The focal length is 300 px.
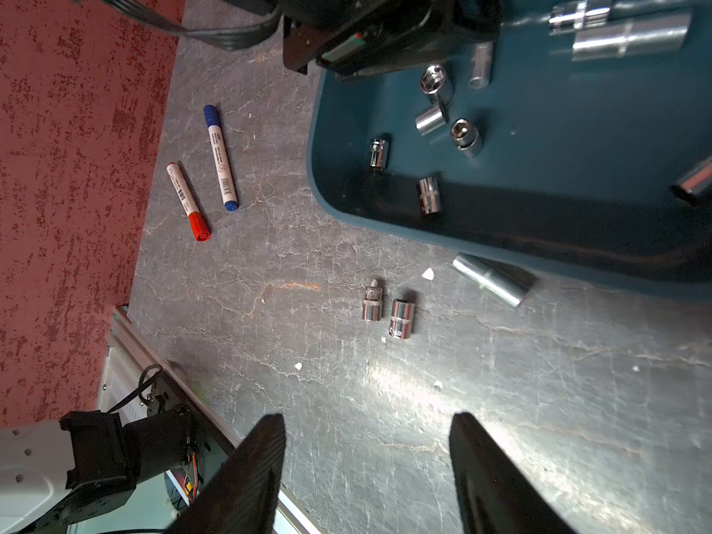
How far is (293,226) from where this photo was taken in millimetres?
314

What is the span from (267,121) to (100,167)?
35.9 centimetres

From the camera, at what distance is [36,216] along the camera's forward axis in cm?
46.4

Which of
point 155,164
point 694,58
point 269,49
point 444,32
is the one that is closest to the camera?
point 444,32

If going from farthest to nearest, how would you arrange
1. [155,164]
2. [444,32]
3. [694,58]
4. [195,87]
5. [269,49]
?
[155,164] > [195,87] > [269,49] > [694,58] > [444,32]

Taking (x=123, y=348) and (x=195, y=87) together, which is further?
(x=123, y=348)

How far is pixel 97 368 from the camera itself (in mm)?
584

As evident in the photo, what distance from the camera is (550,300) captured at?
0.184 meters

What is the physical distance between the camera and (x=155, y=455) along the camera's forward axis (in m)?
0.344

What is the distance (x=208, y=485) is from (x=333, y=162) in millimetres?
202

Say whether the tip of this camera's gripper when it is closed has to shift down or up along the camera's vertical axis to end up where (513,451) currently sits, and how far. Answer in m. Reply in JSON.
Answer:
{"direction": "down", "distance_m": 0.061}

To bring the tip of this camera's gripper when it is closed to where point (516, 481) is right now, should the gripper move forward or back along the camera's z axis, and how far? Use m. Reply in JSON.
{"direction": "back", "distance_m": 0.030}

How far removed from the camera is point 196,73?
44.5 cm

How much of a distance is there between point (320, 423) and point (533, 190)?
0.824 feet

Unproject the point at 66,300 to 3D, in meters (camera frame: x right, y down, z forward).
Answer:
(-0.492, 0.053, 0.520)

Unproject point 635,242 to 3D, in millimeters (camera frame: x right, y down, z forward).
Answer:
(151, -13, 159)

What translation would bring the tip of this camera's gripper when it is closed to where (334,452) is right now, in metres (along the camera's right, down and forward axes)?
(-0.021, 0.105, 0.175)

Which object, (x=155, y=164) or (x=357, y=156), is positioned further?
(x=155, y=164)

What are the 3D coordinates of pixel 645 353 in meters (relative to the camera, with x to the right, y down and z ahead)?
(0.156, 0.043, 0.159)

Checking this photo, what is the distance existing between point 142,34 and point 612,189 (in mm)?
677

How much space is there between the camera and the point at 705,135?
146 millimetres

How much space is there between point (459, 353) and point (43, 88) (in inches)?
25.17

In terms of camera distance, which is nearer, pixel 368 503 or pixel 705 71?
pixel 705 71

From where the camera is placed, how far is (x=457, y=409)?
0.212 meters

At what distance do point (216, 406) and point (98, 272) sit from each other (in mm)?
363

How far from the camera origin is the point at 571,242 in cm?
17.5

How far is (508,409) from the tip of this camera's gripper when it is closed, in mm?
143
